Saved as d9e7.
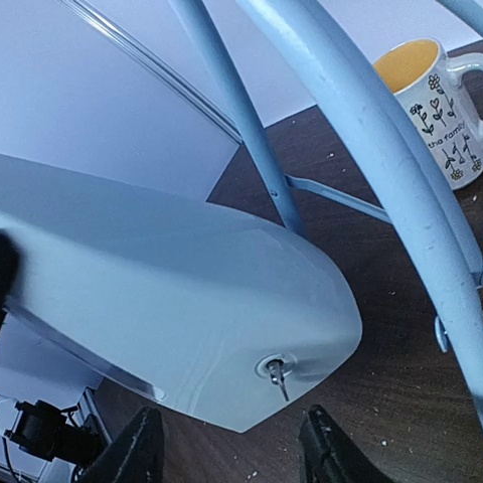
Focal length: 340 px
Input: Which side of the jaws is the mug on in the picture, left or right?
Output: right
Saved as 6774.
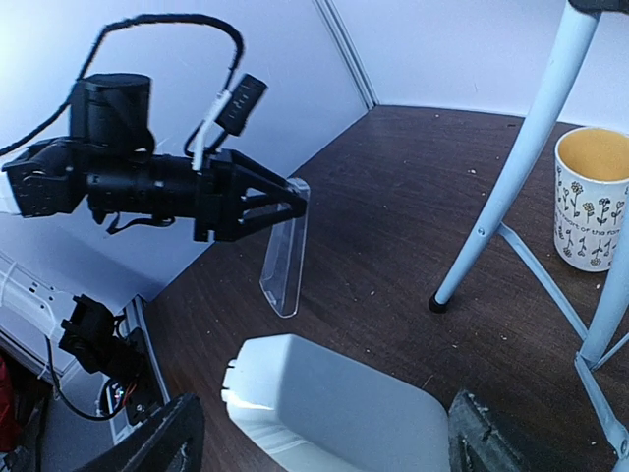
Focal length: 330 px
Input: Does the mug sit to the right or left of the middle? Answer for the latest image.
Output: right
